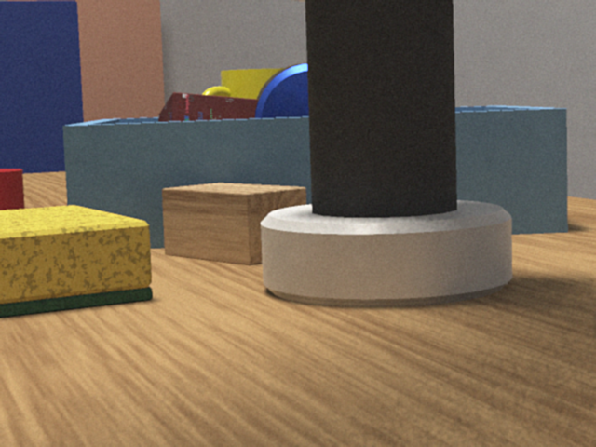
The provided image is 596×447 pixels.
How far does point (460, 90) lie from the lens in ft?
12.852

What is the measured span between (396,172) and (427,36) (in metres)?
0.059

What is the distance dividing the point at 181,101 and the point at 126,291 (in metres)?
0.275

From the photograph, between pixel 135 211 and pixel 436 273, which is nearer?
pixel 436 273

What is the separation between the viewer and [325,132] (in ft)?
1.694

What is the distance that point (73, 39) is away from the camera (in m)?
2.519

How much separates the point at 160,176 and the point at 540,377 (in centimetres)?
38.3

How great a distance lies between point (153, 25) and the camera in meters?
4.007

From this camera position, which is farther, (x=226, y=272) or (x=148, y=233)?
(x=226, y=272)

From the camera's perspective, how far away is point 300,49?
427.9 centimetres

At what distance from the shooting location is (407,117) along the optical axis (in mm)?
503

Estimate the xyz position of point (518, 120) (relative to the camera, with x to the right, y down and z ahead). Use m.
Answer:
(0.132, -0.062, 0.710)

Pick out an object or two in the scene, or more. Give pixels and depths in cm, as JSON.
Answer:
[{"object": "block", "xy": [222, 220], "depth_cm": 63.6}]

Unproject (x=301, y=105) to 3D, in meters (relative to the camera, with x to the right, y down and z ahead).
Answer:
(0.002, -0.075, 0.758)

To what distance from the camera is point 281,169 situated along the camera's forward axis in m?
0.707

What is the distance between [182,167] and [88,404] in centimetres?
36.6

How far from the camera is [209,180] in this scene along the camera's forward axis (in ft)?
2.317

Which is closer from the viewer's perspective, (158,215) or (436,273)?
(436,273)
